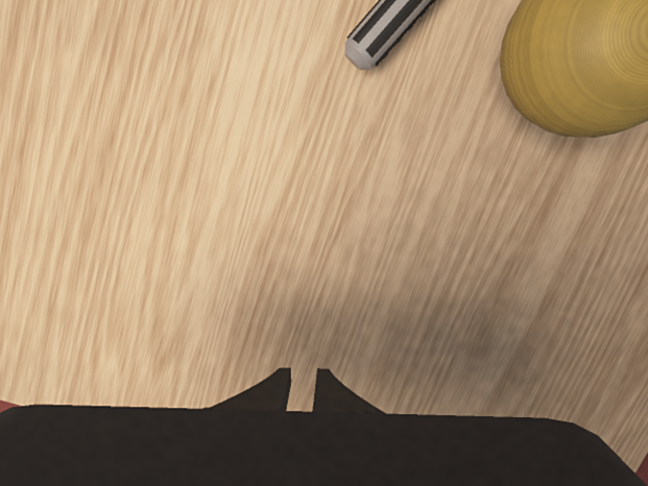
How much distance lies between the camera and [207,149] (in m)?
0.177

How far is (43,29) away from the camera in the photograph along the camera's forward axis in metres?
0.164

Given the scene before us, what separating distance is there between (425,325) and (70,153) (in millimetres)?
174

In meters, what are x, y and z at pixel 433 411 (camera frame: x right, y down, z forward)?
(0.054, 0.082, 0.211)

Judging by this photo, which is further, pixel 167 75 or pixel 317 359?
pixel 317 359

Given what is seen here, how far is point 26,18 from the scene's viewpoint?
0.163 m

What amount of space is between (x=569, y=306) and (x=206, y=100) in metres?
0.185

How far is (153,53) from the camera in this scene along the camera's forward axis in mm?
167

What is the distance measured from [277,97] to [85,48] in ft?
0.260

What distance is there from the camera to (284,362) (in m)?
0.203

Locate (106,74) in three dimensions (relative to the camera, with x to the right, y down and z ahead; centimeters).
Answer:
(-8.8, -6.9, 16.9)

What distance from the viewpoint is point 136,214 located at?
7.24 inches

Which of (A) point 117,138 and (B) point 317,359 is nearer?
(A) point 117,138

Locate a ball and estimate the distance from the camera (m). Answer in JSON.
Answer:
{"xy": [601, 42], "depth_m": 0.116}

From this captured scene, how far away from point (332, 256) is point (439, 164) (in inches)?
2.40

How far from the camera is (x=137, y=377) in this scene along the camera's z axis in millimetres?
205

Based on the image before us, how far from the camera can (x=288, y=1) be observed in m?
0.162
